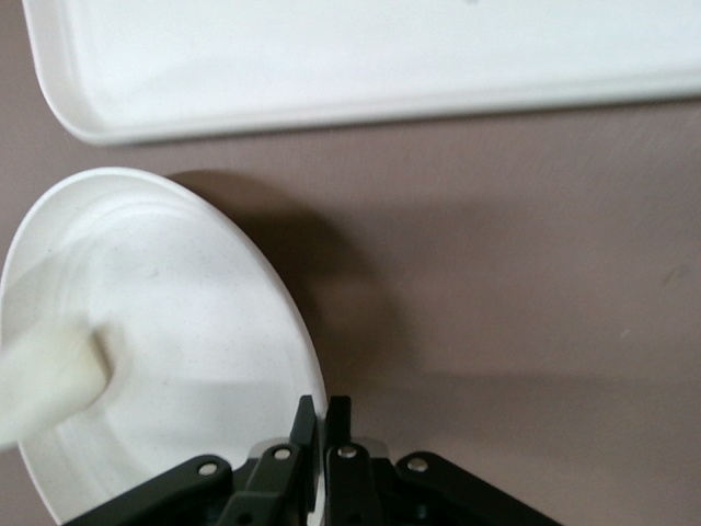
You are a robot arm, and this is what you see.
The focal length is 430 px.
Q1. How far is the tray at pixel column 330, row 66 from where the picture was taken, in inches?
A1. 6.1 inches

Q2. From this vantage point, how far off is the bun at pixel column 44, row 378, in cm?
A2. 19.9 centimetres

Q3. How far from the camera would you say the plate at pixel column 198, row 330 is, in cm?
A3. 18.9 centimetres

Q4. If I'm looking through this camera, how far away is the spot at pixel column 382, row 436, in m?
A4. 0.177 metres

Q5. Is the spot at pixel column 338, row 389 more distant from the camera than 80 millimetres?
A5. yes

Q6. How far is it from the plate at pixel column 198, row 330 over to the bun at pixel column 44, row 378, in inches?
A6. 3.2 inches

